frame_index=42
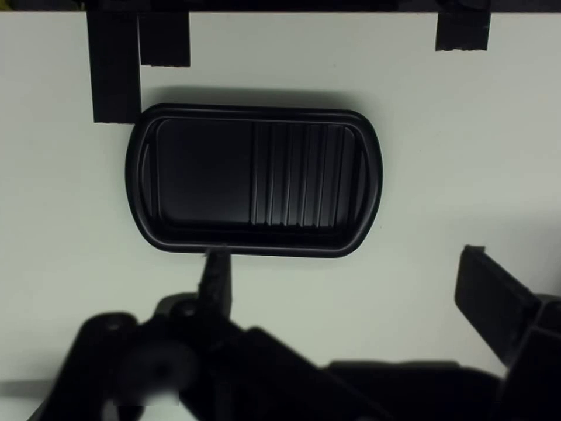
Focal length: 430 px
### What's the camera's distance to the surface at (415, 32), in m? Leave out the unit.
0.426

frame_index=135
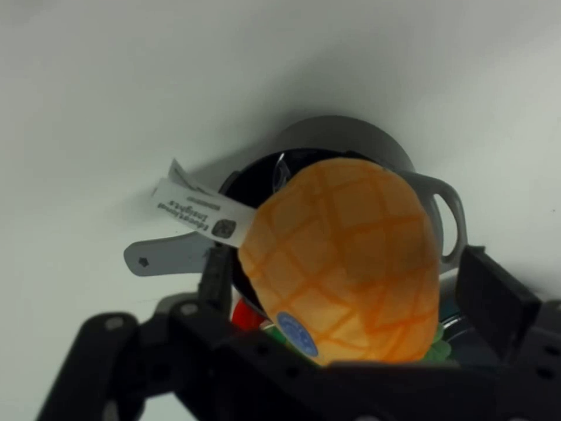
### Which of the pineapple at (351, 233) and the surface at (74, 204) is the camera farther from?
surface at (74, 204)

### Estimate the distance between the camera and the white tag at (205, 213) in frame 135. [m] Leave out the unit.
0.175

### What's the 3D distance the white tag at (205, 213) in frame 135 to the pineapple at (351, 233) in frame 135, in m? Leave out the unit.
0.060

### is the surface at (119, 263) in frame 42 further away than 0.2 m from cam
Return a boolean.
True

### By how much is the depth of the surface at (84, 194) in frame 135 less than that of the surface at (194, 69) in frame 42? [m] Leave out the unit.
0.095

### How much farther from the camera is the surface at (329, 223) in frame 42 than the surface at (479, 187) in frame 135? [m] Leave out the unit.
0.188

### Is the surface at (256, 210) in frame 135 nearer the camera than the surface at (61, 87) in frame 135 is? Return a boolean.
True

